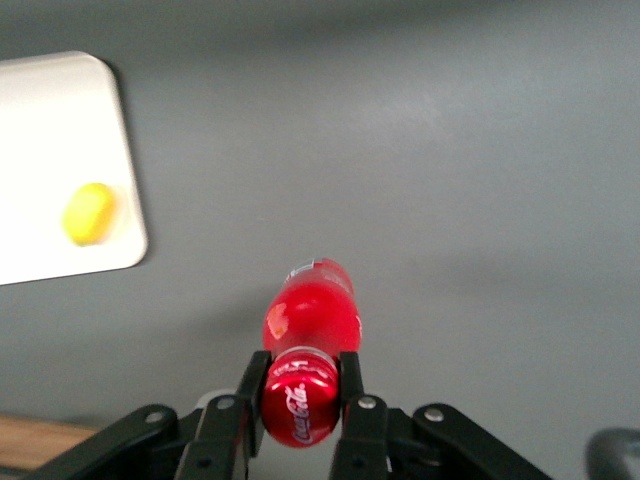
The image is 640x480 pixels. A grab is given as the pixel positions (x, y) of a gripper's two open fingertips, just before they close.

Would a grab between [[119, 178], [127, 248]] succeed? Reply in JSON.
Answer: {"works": false, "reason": "slips"}

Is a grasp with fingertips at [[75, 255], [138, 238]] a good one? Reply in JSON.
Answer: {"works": false, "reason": "slips"}

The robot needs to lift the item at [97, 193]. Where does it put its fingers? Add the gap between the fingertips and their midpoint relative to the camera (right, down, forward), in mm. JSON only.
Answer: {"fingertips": [[96, 248], [100, 177]], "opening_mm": 88, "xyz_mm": [-280, -33, 474]}

